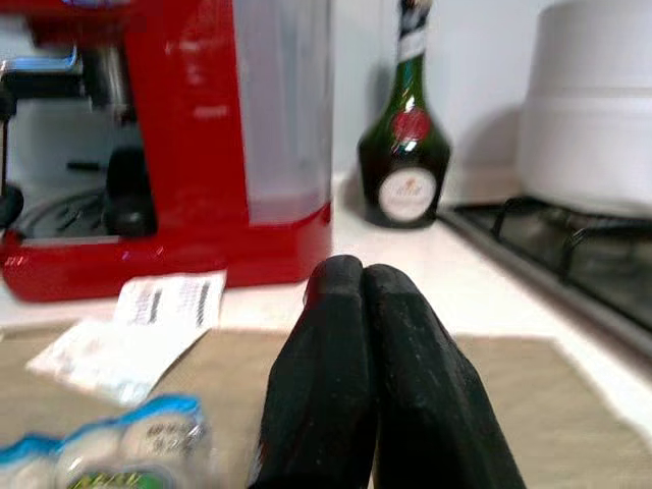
i need the depth for the bottle at (406, 153)
Give it in m. Answer in JSON.
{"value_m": 0.415}
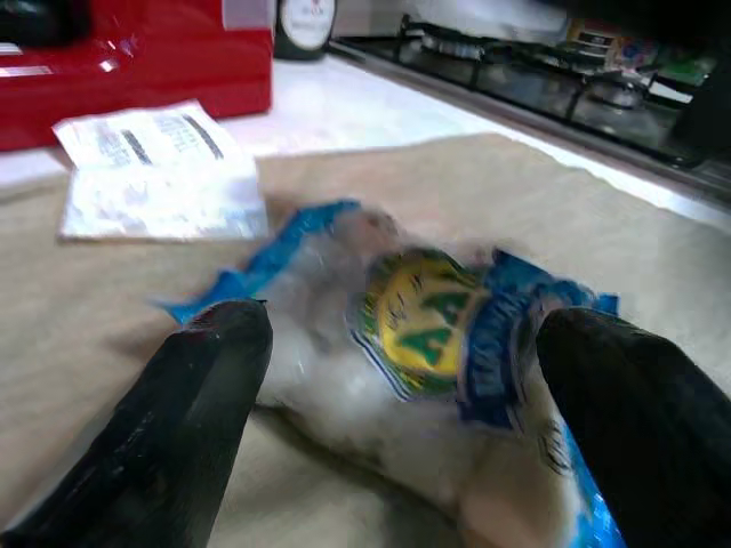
i need the depth for the white leaflet at (153, 172)
Give it in m. Answer in JSON.
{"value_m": 0.193}
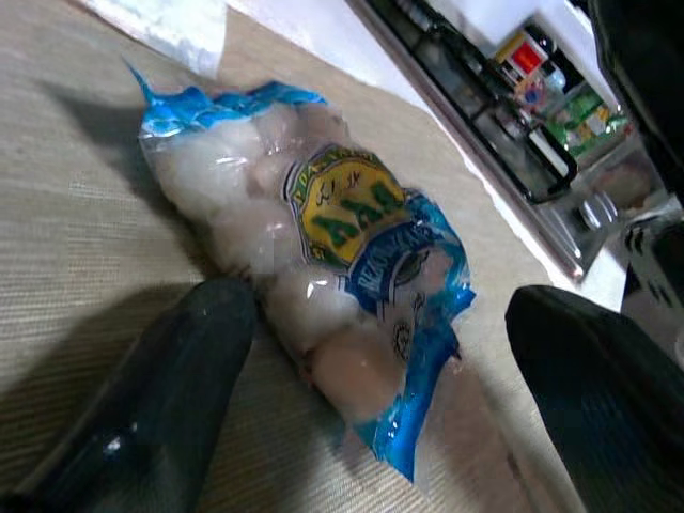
i need the depth for the point at (319, 110)
Give it in m. Answer in JSON.
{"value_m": 0.150}
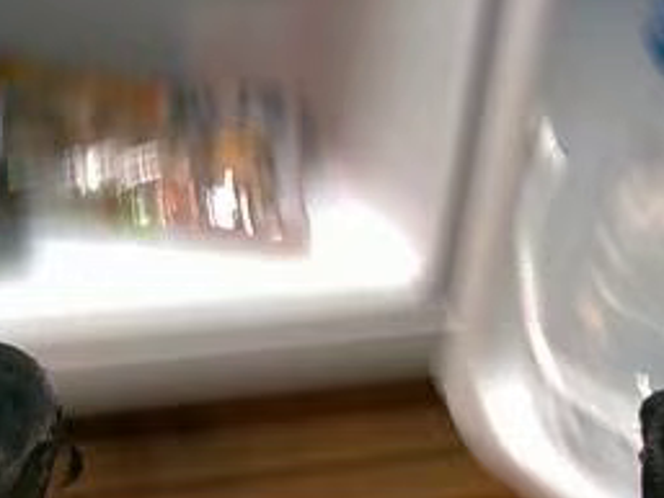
i need the depth for the point at (19, 274)
Give it in m. Answer in JSON.
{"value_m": 0.346}
